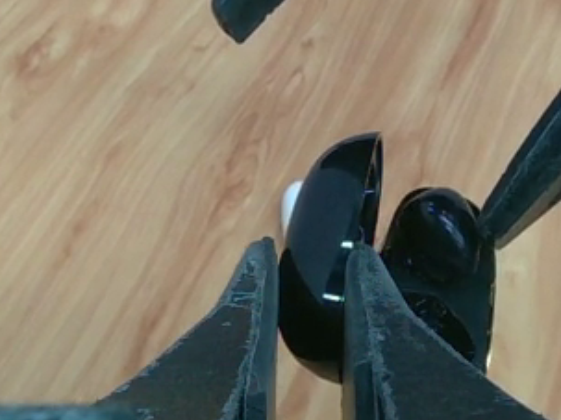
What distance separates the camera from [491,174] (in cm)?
55.7

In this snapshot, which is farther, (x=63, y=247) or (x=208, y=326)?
(x=63, y=247)

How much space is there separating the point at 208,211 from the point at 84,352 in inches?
4.73

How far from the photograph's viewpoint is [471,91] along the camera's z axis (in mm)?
596

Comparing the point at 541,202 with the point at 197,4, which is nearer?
the point at 541,202

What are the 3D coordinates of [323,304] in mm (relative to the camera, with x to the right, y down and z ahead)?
(7, 15, 133)

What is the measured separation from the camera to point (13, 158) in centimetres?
56.4

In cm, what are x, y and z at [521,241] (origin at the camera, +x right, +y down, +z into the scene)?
(16.0, 2.1, 52.7)

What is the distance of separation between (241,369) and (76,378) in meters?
0.414

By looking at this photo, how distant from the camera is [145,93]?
596mm

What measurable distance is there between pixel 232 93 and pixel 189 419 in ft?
1.747

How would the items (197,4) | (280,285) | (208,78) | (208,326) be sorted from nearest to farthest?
(208,326)
(280,285)
(208,78)
(197,4)

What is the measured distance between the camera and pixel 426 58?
615 millimetres

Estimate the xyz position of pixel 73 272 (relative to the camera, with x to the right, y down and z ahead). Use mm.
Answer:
(-131, 39, 517)

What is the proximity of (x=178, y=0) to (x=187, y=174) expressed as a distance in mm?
173

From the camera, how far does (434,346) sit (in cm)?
9.7

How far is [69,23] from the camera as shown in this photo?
633 millimetres

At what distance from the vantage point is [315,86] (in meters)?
0.599

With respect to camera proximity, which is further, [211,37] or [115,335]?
[211,37]

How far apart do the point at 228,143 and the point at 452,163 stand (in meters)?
0.159

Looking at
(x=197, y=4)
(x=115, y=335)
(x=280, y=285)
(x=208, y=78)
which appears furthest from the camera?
(x=197, y=4)

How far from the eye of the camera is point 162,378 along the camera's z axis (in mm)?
88

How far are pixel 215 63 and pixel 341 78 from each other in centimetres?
9.7
